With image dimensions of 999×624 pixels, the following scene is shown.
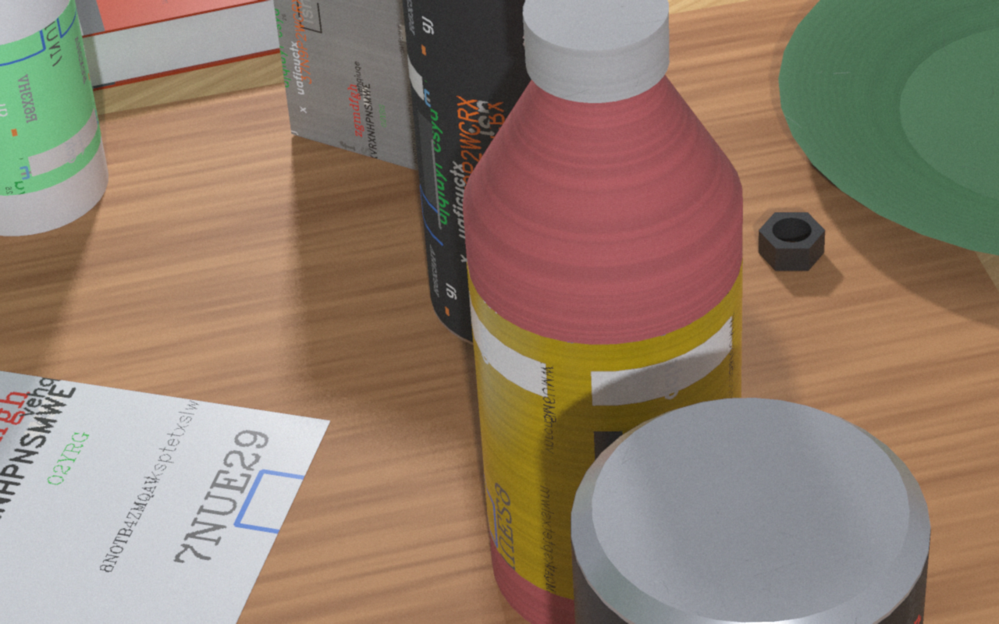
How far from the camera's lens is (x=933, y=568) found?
611 mm

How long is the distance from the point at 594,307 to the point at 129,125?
0.280 m

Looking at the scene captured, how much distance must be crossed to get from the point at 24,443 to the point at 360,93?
148 mm

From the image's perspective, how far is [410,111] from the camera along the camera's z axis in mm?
727

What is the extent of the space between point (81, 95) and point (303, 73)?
6.6 centimetres

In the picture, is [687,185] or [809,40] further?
[809,40]

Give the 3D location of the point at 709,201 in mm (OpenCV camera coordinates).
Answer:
(45, -23, 531)

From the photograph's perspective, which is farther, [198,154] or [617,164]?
[198,154]

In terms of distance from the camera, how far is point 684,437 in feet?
1.556

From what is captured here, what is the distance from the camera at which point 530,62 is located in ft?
1.696

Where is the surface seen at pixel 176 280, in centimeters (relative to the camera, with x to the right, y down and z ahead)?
(-9.1, -0.9, 71.0)

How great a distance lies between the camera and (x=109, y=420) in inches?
26.26

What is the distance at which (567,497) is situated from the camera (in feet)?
1.860

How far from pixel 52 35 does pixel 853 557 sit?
0.333 m

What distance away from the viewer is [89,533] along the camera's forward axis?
635 mm

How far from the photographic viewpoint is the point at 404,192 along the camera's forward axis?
0.735m

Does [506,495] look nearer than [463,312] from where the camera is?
Yes
